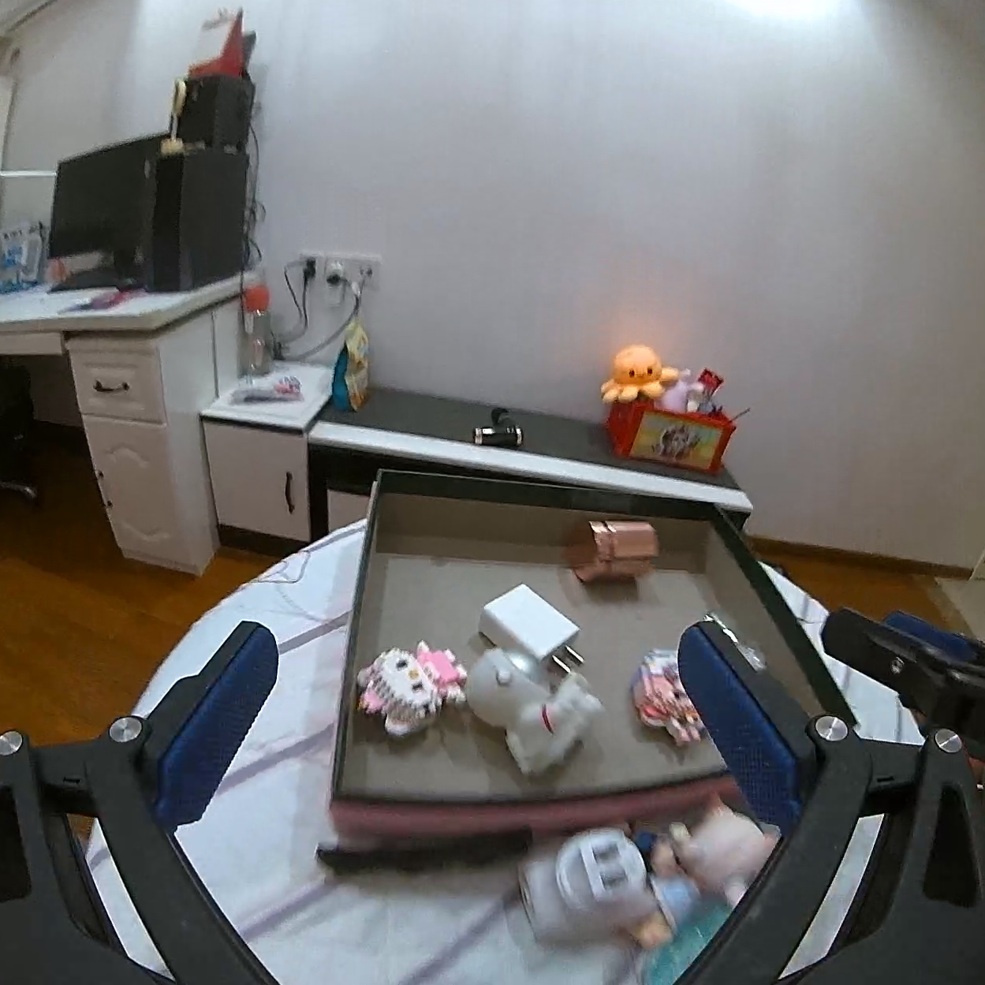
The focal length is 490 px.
If the rose-gold can at (612, 550) and the pink block kitty at (411, 684) were slid sideways until both sat on one line of sight from the camera, which would be hidden behind the other, the rose-gold can at (612, 550) or the pink block kitty at (411, 684)?
The rose-gold can
To put the rose-gold can at (612, 550) on the opposite side of the pink block kitty at (411, 684) in the camera's view, should it be moved right or left?
Left
If a fog effect that thickens with distance were added to this image, which of the white figurine at (533, 708) or the rose-gold can at (612, 550) would stay more clearly visible?
The white figurine
